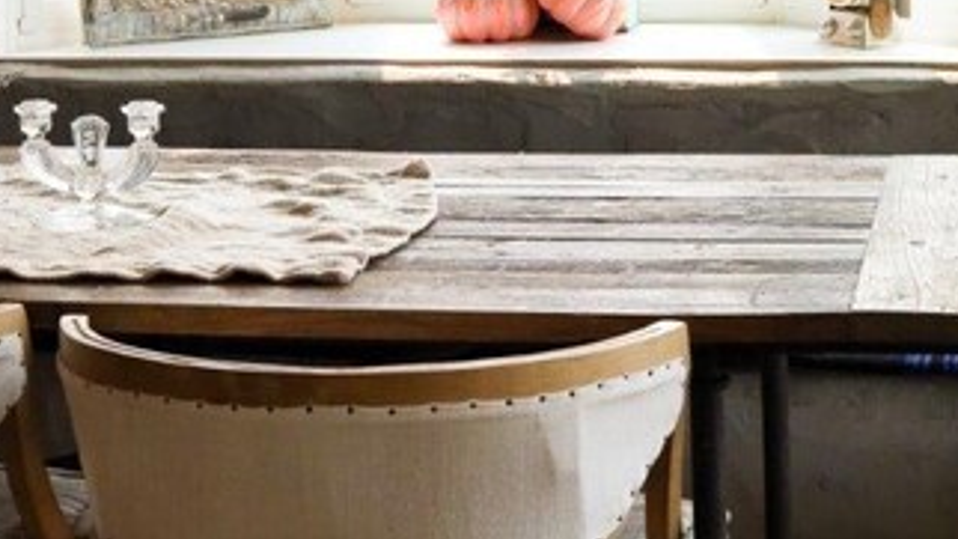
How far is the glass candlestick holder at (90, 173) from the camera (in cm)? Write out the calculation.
Opposite edges: (18, 151), (160, 151)
Actual size ≈ 18.3 cm
Size in the image = 160 - 18 = 142 px
Focal length ≈ 2630 px
Distance = focal length * actual size / size in the image = 2630 * 18.3 / 142 = 338.9 cm
